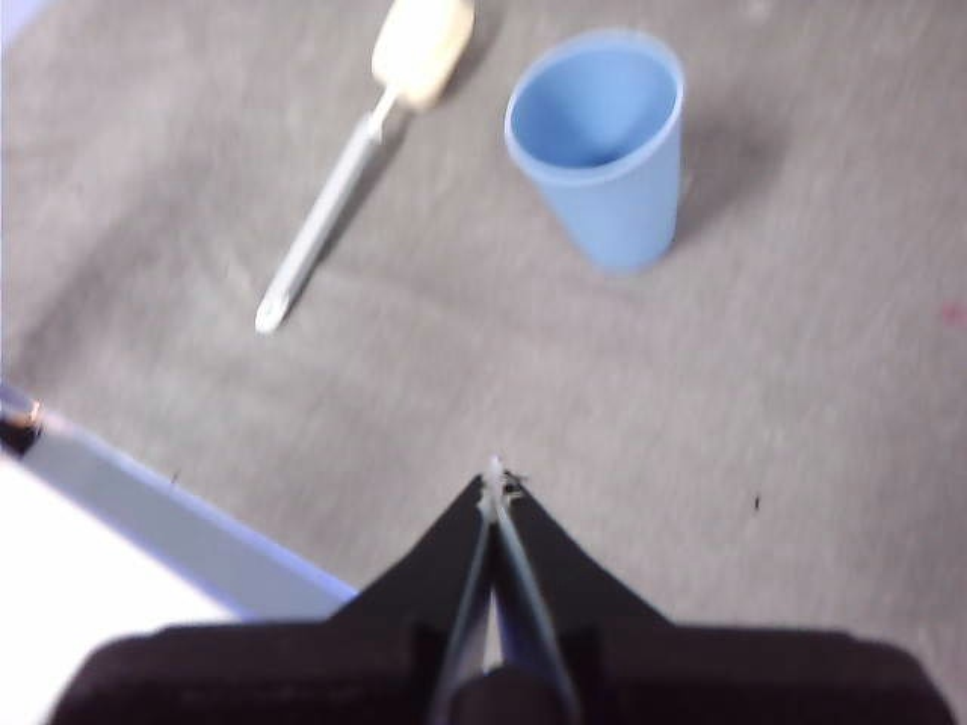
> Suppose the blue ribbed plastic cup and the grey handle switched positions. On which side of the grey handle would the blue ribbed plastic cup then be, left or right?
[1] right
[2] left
2
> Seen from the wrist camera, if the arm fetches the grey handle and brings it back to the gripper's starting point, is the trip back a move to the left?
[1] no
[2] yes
1
